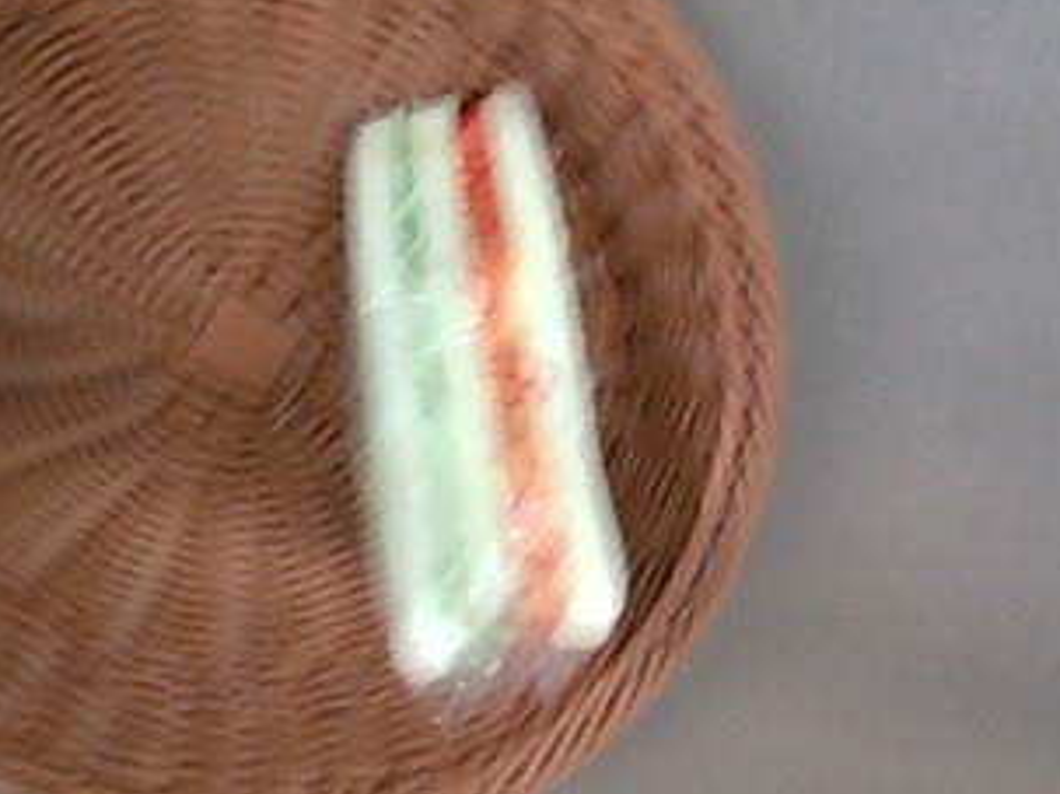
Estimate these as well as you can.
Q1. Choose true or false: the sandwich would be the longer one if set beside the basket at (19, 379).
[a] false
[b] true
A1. [a] false

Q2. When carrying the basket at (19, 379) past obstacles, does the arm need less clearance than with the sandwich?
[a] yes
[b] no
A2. [b] no

